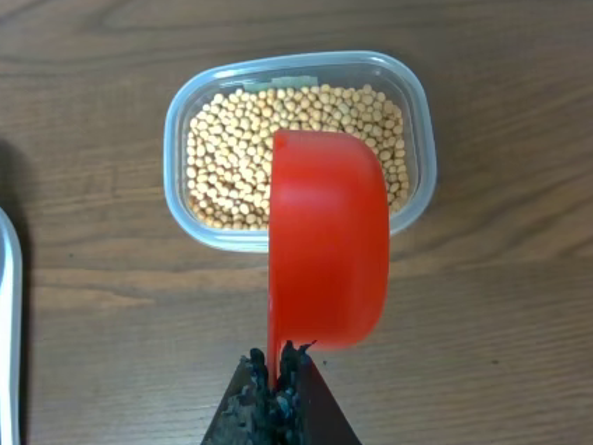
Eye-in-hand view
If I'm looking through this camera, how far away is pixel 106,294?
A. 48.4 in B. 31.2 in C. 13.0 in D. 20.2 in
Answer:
C
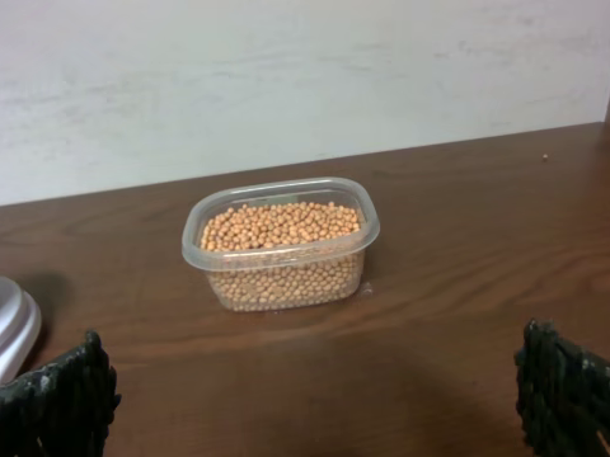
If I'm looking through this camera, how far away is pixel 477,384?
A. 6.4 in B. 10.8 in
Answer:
B
